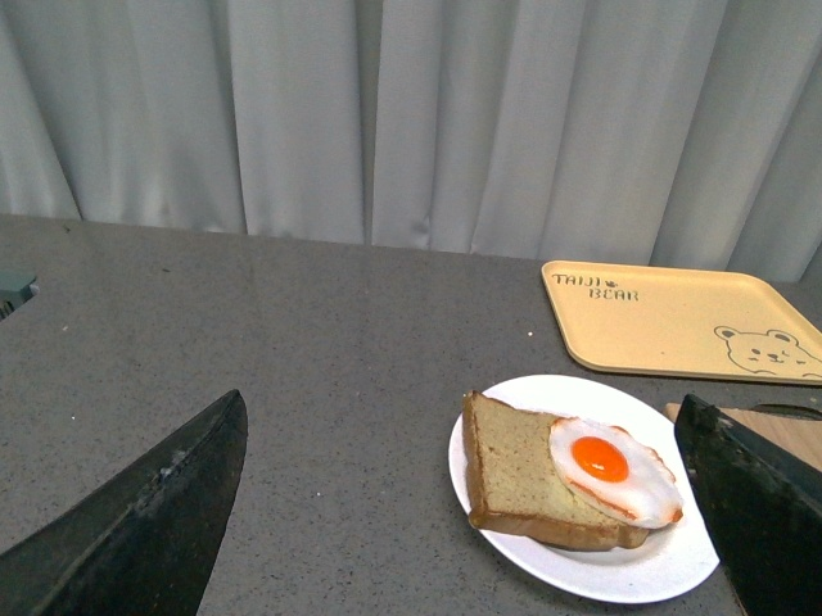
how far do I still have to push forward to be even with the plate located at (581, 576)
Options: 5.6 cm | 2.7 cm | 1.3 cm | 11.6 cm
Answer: 11.6 cm
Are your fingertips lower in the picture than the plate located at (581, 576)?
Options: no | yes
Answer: no
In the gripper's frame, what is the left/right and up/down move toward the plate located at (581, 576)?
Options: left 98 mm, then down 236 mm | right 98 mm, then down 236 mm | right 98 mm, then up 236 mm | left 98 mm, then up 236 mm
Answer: right 98 mm, then down 236 mm
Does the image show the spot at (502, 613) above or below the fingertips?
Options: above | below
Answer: below
